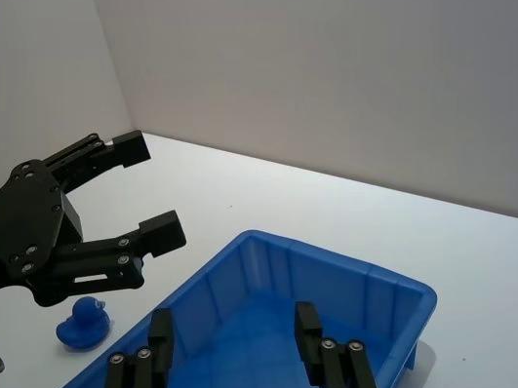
Calculate the distance from the box at pixel 340,269 to the small blue toy at pixel 84,326.
Answer:
9.9 in
Which is farther away in this picture, the box at pixel 340,269 or the small blue toy at pixel 84,326?
Answer:
The small blue toy
Not the length, the width: how wide is the small blue toy at pixel 84,326?
Answer:
2.1 in
